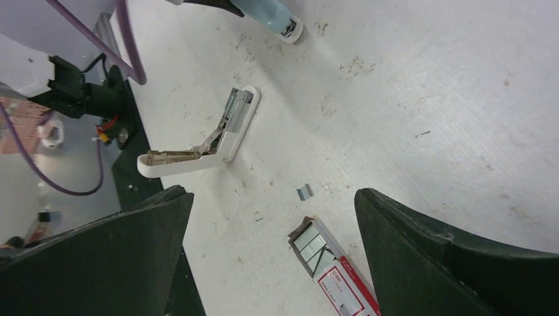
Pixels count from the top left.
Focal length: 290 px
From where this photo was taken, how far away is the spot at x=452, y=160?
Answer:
23.4 centimetres
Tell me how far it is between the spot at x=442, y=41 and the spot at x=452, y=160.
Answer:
10.5 centimetres
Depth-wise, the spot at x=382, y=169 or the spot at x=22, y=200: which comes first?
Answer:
the spot at x=382, y=169
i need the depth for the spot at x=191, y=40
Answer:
47.5 centimetres
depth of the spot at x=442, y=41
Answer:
24.7 centimetres
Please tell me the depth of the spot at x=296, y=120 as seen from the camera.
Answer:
33.1 centimetres
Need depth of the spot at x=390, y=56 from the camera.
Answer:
27.3 centimetres
